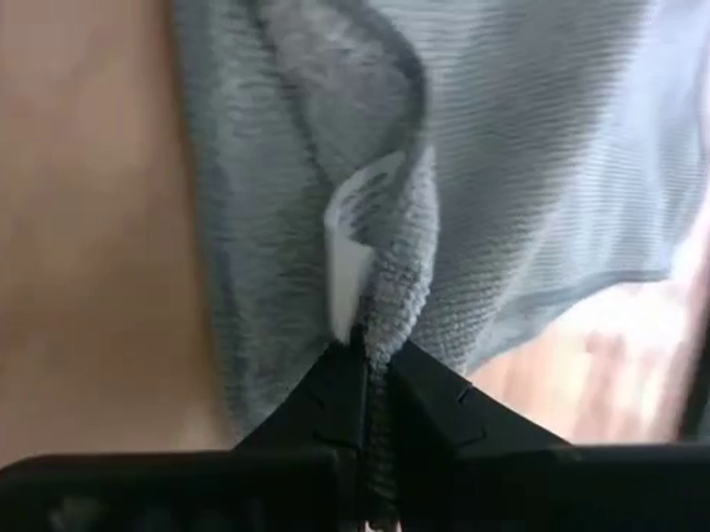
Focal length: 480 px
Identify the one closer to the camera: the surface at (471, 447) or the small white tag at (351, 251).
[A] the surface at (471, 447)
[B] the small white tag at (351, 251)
A
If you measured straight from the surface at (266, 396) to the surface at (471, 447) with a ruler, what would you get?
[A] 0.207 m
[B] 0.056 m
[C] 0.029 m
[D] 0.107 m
B
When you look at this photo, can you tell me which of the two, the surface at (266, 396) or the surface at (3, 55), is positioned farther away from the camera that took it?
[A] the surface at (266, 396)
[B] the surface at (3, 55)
A
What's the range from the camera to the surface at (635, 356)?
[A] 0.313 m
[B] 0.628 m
A
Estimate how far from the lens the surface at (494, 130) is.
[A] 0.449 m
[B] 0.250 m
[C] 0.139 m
C
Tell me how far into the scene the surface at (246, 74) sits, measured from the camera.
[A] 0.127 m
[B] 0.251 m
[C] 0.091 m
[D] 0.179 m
C
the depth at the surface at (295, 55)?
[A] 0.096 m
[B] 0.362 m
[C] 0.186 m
A
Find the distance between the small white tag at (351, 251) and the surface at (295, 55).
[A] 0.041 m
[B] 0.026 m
A
